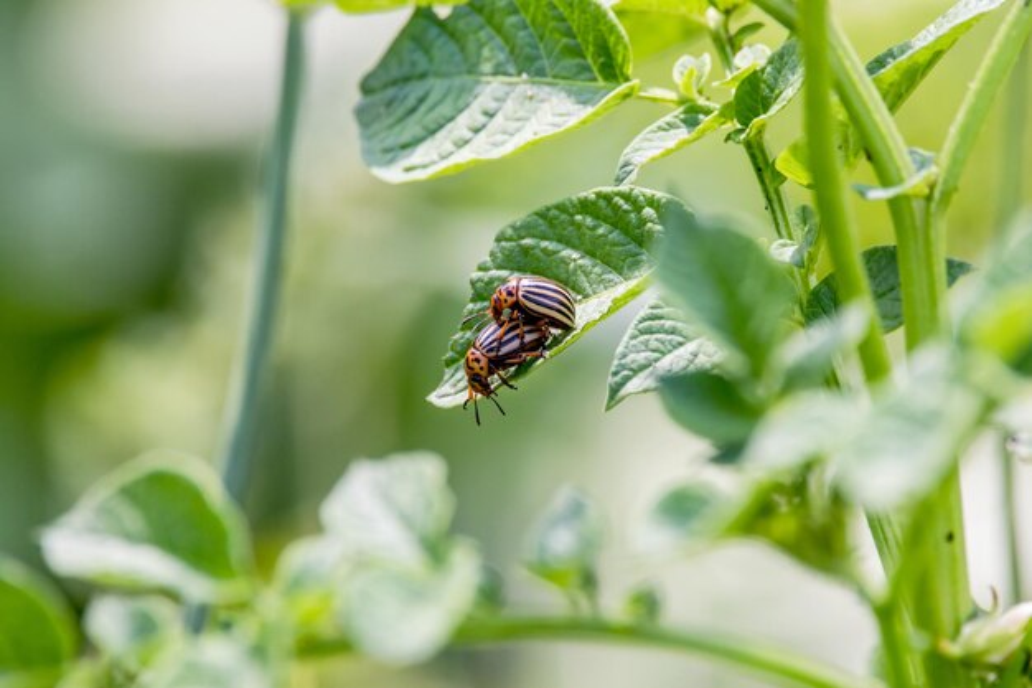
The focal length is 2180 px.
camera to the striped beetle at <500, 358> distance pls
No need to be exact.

22 cm.

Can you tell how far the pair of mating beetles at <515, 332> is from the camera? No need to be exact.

22 cm.

